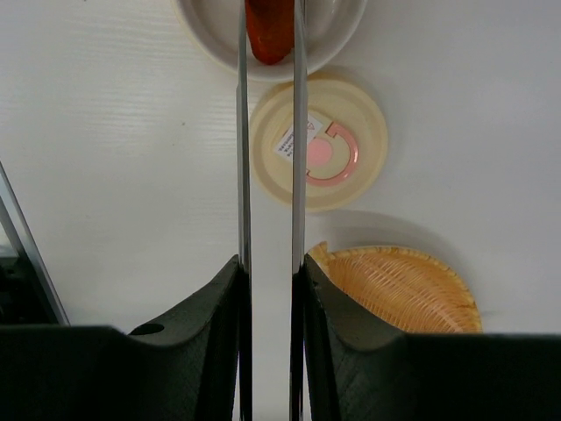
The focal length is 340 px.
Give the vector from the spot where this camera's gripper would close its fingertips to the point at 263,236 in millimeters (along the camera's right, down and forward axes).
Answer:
(-13, 3, 195)

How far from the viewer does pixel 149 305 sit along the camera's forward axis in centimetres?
39.0

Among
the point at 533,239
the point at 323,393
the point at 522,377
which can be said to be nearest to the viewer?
the point at 522,377

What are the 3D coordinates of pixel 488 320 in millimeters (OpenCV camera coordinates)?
(269, 138, 438)

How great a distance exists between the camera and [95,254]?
346 millimetres

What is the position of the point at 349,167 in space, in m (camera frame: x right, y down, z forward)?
(0.058, -0.038, 0.288)

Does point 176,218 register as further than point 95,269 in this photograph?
No

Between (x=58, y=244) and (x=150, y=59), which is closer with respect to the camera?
(x=150, y=59)

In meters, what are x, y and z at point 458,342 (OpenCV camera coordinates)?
(0.018, 0.013, 0.034)

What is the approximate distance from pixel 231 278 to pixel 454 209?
29.7 centimetres

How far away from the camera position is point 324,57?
208mm

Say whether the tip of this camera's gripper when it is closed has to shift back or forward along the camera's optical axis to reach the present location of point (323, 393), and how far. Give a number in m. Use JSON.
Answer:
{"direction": "back", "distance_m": 0.073}

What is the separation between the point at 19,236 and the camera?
1.078 feet

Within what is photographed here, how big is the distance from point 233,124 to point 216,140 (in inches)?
0.81

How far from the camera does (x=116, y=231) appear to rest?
33.2 centimetres

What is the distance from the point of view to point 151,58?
0.25 m

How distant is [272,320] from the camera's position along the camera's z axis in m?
0.41

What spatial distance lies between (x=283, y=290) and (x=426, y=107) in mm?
236

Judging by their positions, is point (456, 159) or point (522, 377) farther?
point (456, 159)

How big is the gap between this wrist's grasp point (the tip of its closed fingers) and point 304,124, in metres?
0.14

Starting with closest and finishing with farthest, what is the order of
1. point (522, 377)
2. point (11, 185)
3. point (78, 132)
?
point (522, 377) → point (78, 132) → point (11, 185)

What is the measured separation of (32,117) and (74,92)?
0.04 meters

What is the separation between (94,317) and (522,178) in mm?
479

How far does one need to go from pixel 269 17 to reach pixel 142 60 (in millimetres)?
106

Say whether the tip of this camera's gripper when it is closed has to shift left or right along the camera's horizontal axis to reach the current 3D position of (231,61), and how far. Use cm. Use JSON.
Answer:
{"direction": "left", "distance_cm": 2.6}

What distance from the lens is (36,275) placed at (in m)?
0.36

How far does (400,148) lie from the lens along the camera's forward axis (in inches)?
11.79
